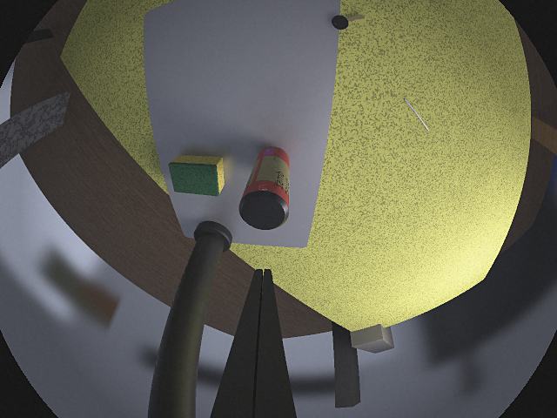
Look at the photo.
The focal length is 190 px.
The axial distance from the jaws to the can is 3.4 inches.
The Euclidean distance from the gripper fingertips to the sponge is 8.7 inches.
The left-right offset of the driver bit with respect to the end effector is 9.1 inches right.
Relative to the end effector, the surface at (255, 103) falls on the left.
The key sits 12.1 inches from the gripper's fingertips.
